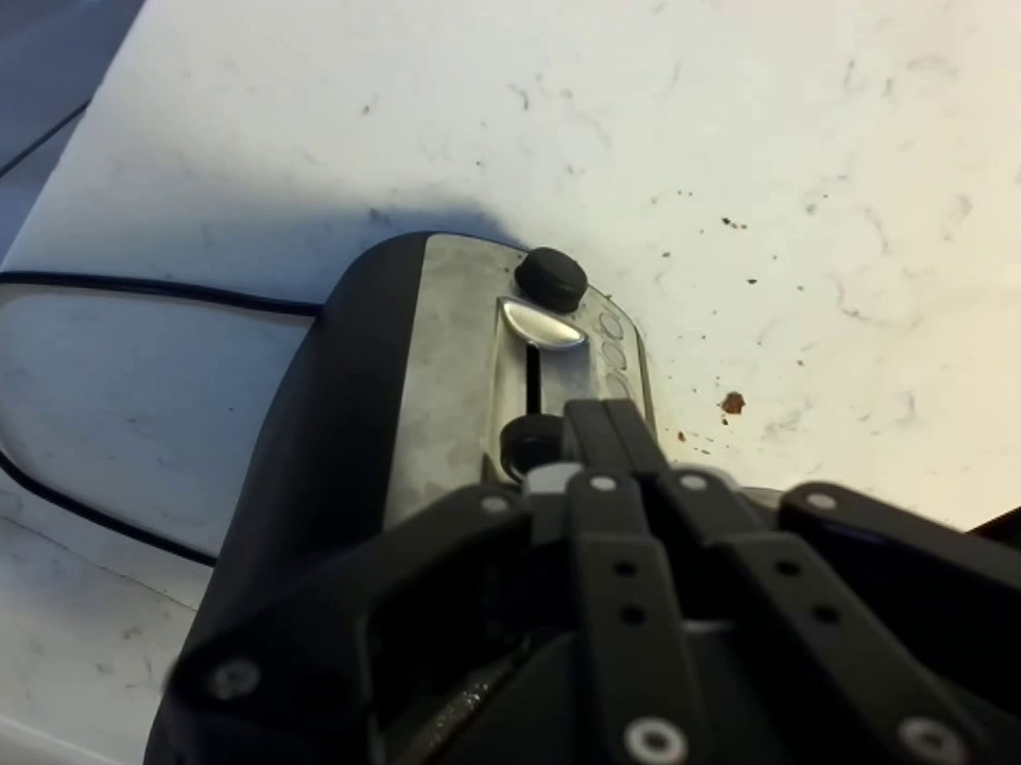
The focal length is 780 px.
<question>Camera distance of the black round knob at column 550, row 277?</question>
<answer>11.9 inches</answer>
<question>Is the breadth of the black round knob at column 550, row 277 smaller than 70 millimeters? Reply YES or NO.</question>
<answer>YES</answer>
